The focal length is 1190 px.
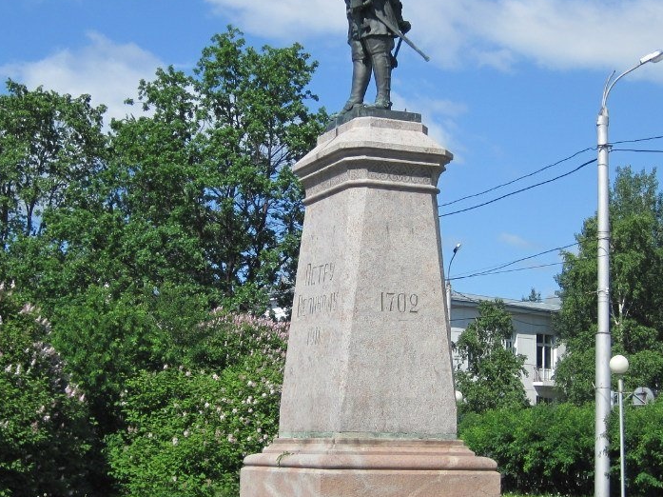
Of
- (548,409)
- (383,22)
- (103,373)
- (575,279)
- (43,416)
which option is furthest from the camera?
(575,279)

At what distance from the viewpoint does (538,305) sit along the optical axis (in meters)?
67.8

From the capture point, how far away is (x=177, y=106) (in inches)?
1455

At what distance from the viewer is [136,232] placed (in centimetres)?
3465

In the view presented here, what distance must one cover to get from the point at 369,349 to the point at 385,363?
177 millimetres

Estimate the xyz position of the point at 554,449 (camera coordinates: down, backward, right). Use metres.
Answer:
(4.56, -26.80, 5.05)

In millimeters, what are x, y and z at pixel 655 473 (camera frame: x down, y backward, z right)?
(4798, -25185, 6919)

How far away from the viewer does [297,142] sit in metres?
36.0

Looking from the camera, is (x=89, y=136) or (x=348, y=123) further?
(x=89, y=136)

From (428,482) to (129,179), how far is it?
1098 inches

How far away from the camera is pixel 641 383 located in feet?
153

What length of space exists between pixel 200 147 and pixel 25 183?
653 cm

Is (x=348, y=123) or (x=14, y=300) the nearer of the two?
(x=348, y=123)

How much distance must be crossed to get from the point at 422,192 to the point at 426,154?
33cm

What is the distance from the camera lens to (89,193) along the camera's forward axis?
3651 cm

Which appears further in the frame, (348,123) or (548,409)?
(548,409)

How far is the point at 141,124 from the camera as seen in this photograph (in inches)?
1437

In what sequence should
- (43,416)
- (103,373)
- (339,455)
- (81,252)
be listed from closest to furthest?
(339,455) → (43,416) → (103,373) → (81,252)

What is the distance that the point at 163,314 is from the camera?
22697mm

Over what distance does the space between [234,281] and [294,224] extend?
254cm

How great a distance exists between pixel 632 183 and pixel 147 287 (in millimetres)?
31888

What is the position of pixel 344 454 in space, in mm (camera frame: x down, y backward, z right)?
(1615, -9260, 104)

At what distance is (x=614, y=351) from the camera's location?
48.7m
